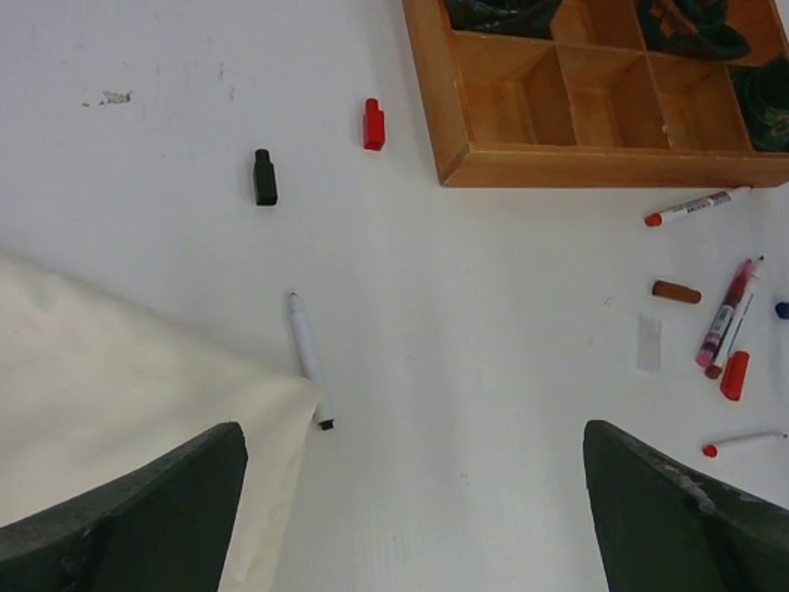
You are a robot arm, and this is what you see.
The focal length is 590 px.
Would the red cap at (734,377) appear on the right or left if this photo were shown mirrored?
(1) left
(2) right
1
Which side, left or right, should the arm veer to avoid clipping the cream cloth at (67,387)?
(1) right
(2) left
1
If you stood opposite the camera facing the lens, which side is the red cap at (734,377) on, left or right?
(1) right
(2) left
2
